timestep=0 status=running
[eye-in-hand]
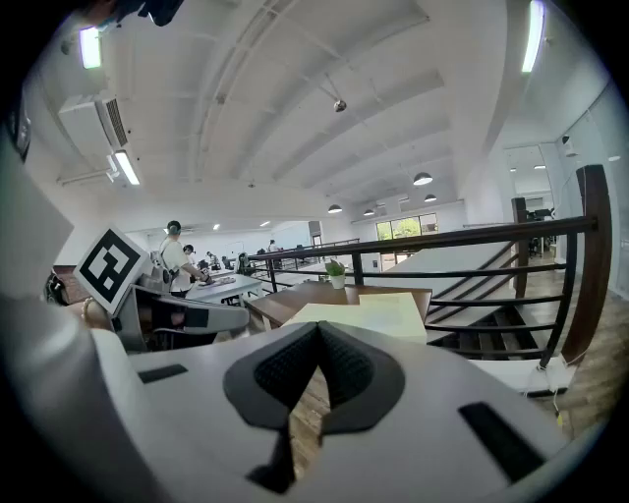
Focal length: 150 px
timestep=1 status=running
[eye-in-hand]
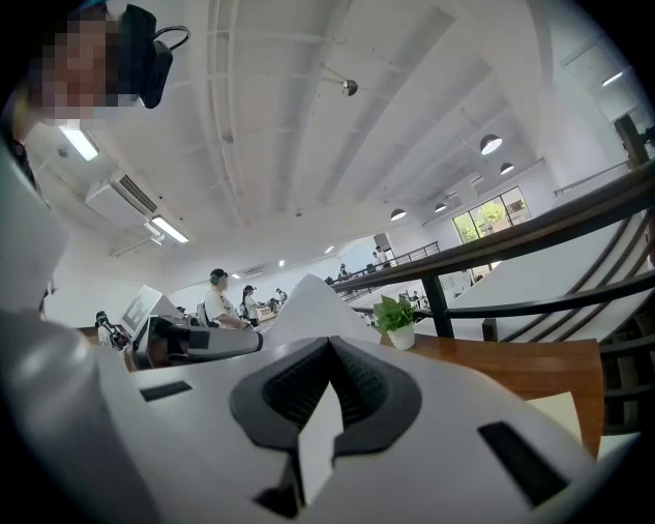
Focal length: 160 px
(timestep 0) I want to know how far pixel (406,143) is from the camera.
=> That's 3.20 m.
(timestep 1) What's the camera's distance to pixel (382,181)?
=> It's roughly 4.40 m from the lens.
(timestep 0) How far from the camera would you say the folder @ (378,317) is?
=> I'd estimate 0.54 m.
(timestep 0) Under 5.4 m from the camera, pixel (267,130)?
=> yes
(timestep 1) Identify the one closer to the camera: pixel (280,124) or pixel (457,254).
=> Pixel (457,254).
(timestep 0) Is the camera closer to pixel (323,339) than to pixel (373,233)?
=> yes
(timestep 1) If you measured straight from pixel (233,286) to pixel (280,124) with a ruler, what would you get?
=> I'd say 4.81 m.
